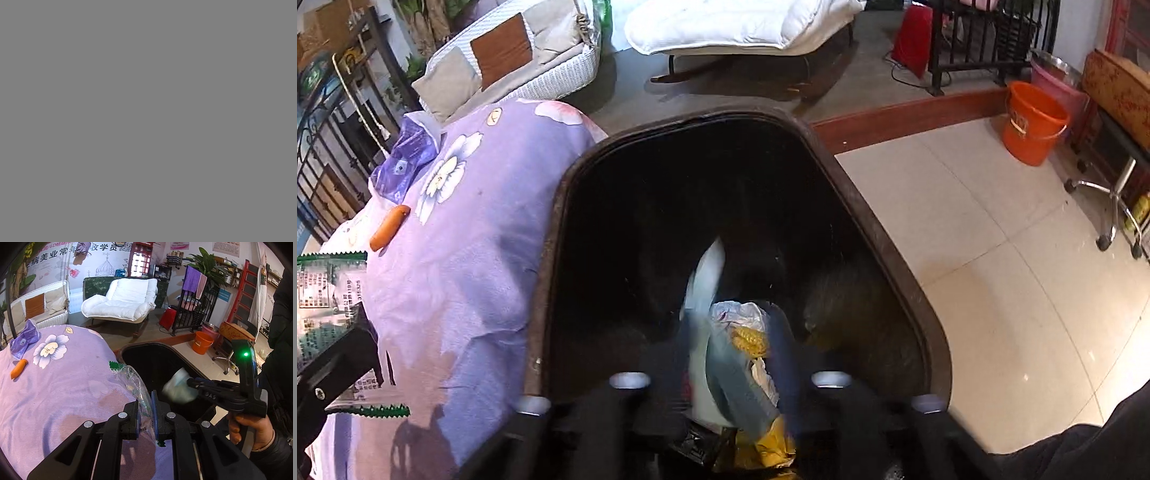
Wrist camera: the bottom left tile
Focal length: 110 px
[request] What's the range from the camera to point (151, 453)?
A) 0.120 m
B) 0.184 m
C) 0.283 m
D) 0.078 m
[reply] A
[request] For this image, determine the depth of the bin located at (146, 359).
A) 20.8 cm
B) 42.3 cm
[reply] B
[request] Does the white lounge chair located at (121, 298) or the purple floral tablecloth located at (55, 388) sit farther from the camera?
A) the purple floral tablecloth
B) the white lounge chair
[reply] B
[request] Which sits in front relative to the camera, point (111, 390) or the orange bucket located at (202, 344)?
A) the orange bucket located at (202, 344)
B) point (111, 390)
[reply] B
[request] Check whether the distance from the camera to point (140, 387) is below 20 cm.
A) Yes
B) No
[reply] A
